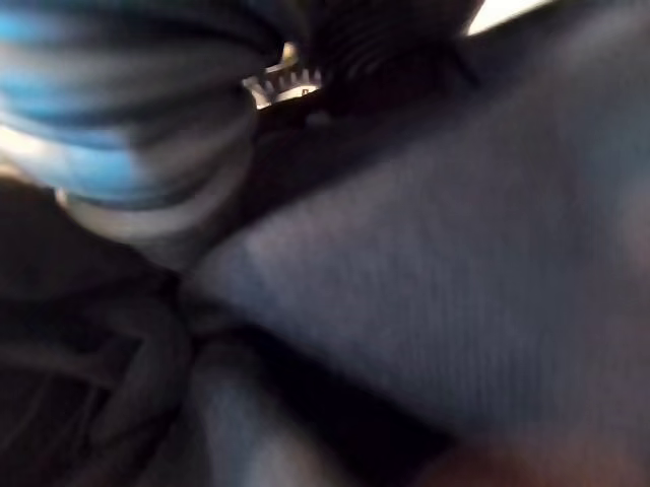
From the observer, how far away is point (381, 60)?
102 millimetres

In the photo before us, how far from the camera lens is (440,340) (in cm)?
7.1

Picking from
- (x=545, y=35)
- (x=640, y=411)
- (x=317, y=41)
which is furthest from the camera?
(x=317, y=41)

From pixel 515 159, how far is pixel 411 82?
0.146 ft

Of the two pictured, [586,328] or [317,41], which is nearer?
[586,328]

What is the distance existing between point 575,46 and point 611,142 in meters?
0.022

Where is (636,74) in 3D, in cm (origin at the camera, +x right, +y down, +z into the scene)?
(6.0, -3.3, 5.7)

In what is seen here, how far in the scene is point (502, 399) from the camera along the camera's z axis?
0.065m

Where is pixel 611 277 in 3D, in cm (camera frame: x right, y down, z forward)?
(6.5, 0.4, 6.9)

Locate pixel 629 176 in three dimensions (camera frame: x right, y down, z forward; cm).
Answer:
(6.6, -1.7, 6.6)

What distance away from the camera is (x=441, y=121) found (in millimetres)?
85

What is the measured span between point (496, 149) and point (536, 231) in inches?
0.86

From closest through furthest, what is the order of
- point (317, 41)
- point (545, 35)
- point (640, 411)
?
point (640, 411) → point (545, 35) → point (317, 41)

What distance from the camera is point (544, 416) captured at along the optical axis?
68 mm

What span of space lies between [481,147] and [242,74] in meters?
0.059

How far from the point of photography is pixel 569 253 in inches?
2.82

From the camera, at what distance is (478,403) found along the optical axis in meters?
0.061

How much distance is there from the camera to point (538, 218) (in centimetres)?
7.2

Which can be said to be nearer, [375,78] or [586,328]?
[586,328]

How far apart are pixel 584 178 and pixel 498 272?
0.026 m

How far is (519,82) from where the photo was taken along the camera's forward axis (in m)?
0.077

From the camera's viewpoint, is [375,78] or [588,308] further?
[375,78]
